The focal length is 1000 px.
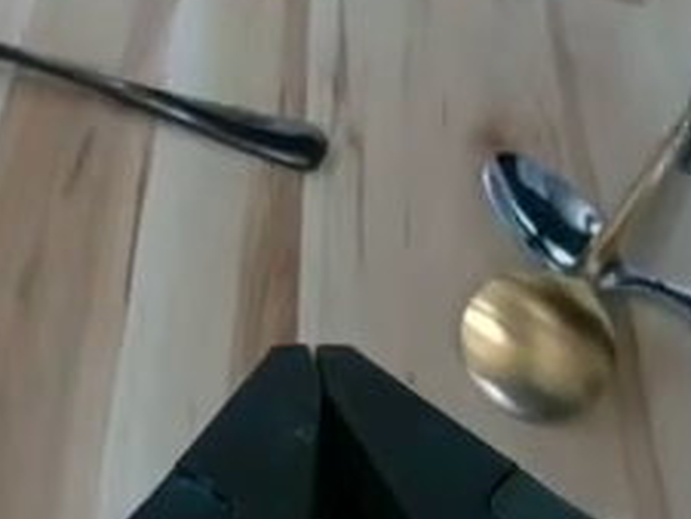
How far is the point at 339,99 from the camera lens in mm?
313

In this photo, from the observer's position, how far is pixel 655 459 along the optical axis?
27.1cm

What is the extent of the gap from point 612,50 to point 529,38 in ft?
0.107

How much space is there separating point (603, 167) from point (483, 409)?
0.352 feet

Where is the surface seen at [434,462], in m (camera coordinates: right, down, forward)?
(0.007, 0.015, 0.078)

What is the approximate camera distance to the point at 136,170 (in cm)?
27.2

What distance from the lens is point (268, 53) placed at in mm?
315

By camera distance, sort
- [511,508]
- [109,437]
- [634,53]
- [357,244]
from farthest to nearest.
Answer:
[634,53]
[357,244]
[109,437]
[511,508]

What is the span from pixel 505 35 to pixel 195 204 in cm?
14.3

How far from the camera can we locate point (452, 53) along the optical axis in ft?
1.122

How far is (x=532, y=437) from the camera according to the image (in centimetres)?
26.4

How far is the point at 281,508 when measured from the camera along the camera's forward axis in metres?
0.069

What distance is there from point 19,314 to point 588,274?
16.2 cm

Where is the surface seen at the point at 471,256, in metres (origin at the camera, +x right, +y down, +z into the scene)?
(0.035, -0.001, 0.292)

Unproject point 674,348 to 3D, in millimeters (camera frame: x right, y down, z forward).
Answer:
(92, 25, 295)

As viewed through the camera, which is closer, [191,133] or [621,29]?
[191,133]

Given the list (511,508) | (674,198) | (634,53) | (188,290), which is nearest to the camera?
(511,508)

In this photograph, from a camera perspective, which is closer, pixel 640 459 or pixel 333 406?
pixel 333 406

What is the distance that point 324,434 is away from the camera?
85 mm

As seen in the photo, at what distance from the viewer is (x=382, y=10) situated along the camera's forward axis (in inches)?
13.55

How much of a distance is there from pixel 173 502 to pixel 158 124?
227 millimetres

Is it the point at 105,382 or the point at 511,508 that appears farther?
the point at 105,382

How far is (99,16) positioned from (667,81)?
7.98 inches
